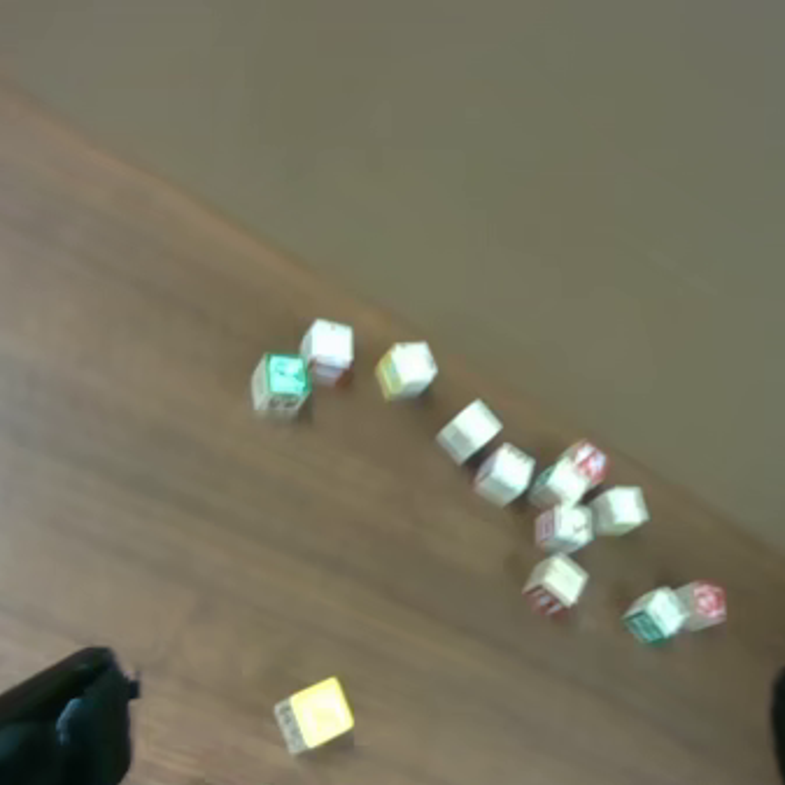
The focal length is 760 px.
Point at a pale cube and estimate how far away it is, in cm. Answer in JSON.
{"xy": [462, 439], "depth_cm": 58.6}
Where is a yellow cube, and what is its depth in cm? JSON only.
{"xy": [313, 713], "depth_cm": 42.2}
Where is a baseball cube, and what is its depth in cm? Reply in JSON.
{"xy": [555, 581], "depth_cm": 55.7}
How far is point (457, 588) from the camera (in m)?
0.547
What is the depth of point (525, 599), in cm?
57.2
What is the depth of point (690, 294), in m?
0.553
